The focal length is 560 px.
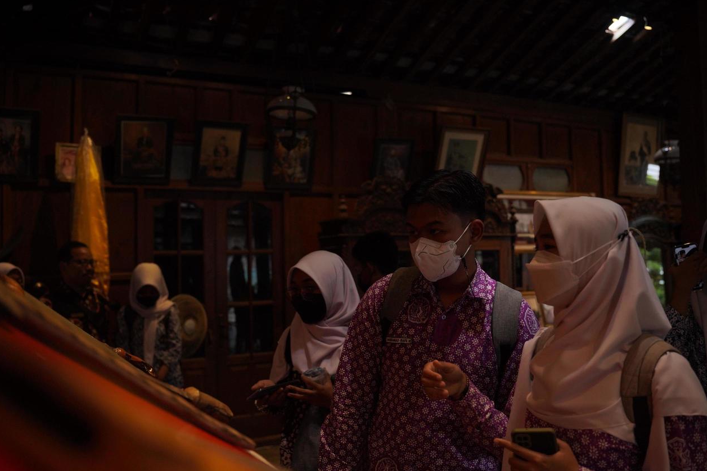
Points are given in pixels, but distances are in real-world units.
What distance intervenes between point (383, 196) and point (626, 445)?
501 cm

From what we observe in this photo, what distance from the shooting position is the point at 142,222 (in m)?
6.44

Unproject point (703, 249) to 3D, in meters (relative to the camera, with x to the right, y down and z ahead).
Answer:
(1.70, 0.07, 2.63)

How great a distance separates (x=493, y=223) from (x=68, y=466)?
661cm

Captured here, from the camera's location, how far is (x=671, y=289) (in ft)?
8.70

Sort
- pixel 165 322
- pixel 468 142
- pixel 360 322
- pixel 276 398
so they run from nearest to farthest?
1. pixel 360 322
2. pixel 276 398
3. pixel 165 322
4. pixel 468 142

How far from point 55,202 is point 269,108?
2516mm

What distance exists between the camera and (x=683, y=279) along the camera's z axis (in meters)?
2.53

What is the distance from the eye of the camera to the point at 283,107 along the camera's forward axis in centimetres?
563

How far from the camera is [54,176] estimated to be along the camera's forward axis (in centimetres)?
601

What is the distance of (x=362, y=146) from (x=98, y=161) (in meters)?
3.26

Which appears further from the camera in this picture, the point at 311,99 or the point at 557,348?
the point at 311,99

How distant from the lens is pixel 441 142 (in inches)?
304

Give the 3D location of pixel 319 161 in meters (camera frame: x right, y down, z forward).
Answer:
(-0.45, -0.98, 7.35)

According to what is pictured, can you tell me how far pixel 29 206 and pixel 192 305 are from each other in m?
1.95

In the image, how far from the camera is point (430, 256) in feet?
6.48

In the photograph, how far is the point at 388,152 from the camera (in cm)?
753

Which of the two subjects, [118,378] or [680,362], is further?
[680,362]

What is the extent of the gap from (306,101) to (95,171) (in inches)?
90.8

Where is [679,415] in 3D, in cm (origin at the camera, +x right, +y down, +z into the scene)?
(71, 39, 119)

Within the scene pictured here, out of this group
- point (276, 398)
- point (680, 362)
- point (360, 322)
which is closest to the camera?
point (680, 362)

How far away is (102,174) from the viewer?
19.6 feet

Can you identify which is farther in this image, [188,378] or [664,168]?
[664,168]
